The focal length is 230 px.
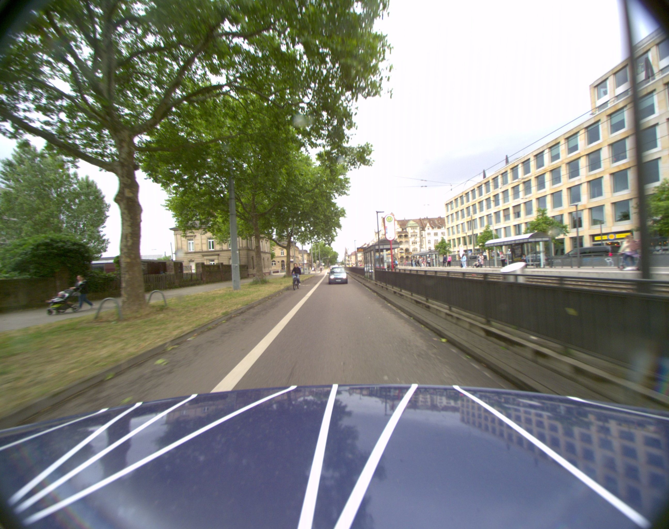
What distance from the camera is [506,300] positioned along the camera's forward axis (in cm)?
374

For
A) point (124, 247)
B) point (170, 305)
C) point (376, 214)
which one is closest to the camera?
point (124, 247)

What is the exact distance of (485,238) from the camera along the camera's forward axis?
45272mm

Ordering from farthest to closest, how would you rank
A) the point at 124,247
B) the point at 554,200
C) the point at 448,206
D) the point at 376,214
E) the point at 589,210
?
the point at 448,206
the point at 554,200
the point at 589,210
the point at 376,214
the point at 124,247

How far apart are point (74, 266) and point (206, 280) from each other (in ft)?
46.4

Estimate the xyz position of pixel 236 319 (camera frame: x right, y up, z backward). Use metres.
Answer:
(-3.31, -1.74, -7.79)

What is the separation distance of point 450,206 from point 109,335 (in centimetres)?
7925

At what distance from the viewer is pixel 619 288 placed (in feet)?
34.0

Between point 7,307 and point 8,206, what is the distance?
1920 cm

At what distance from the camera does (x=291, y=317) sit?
7.90 meters

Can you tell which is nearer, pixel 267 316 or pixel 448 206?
pixel 267 316

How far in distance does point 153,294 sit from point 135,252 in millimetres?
1828

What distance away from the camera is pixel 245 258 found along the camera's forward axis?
4188 cm

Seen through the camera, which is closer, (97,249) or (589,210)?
(97,249)

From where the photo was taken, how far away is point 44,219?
2200 cm

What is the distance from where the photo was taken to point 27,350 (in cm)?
524

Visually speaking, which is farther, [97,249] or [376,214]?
[97,249]

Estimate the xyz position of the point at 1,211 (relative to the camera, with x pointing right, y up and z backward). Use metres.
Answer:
(-31.19, 5.14, -21.93)

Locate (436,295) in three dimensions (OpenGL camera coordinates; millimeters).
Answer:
(2732, -765, -6398)

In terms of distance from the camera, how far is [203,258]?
42973 mm

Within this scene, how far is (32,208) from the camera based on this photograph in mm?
21693

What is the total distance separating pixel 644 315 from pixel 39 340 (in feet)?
35.8

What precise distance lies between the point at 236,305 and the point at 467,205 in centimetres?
6752
